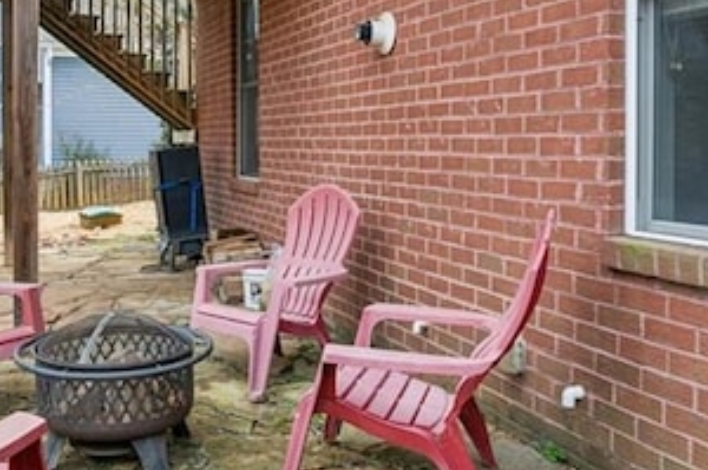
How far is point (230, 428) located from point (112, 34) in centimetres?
644

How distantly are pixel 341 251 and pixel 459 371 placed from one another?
1890mm

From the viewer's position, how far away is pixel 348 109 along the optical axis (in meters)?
4.86

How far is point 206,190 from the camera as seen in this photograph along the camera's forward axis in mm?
8040

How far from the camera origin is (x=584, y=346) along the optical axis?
9.96 feet

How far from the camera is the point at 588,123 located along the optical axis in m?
2.88

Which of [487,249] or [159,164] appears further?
[159,164]

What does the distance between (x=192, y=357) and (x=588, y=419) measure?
1.45 meters

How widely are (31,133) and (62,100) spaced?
1374 centimetres

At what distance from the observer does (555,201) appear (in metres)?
3.11

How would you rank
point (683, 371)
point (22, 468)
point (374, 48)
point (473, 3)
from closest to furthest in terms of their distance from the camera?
point (22, 468) < point (683, 371) < point (473, 3) < point (374, 48)

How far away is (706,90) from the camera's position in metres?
2.62

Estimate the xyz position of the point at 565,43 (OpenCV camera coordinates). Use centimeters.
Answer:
(77, -72, 295)

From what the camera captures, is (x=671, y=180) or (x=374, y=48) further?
(x=374, y=48)

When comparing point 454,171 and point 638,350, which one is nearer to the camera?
point 638,350

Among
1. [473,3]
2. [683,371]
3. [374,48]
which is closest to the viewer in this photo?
[683,371]

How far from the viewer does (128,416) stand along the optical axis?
2.78 meters

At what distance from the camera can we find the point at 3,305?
5.71 metres

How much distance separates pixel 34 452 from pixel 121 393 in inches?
28.6

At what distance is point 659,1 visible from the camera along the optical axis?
271 cm

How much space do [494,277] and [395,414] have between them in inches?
40.6

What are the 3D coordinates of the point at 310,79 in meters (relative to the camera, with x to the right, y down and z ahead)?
(-0.32, -1.11, 5.40)

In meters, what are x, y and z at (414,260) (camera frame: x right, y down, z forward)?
(0.30, 0.12, 4.22)
